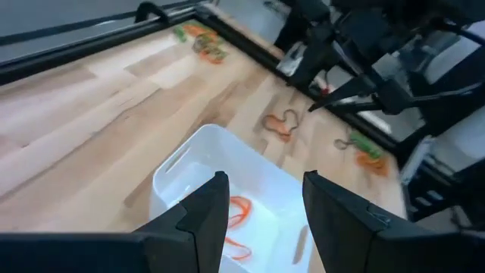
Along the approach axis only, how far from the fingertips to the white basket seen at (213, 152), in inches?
9.6 inches
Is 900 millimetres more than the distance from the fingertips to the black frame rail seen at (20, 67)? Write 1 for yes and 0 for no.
1
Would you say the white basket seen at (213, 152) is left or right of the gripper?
left
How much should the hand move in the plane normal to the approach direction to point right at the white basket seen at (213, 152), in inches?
left by 2.3 inches; down by 3.5 inches
